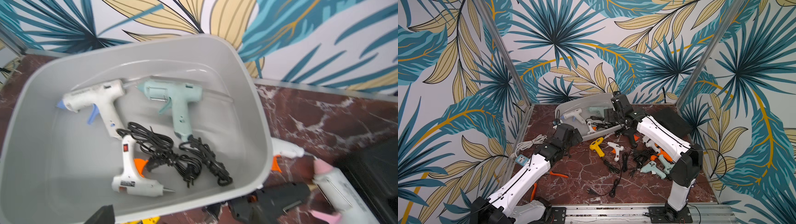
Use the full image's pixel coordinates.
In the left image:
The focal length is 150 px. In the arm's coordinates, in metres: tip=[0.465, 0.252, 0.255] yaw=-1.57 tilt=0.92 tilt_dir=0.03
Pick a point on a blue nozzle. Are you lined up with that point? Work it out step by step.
Blue nozzle: at (61, 104)
Spot straight below the gripper: (184, 210)
Offset right in the image: about -0.297 m
Offset up in the image: about 0.209 m
Image right, in the arm's axes = (cos(yaw), sin(yaw)) = (cos(-1.57), sin(-1.57)) = (0.001, -1.000)
Image up, in the arm's axes = (-sin(yaw), cos(yaw)) = (1.000, 0.001)
Move = offset right * image right + offset up * image up = -0.297 * (0.001, -1.000) + 0.209 * (1.000, 0.001) = (0.209, 0.297) m
Goal = tip + move = (0.465, 0.252) + (0.209, 0.297) = (0.674, 0.549) m
Length of the move = sqrt(0.209^2 + 0.297^2) = 0.363 m
Lined up (within 0.02 m)? 0.363 >= 0.02, so no
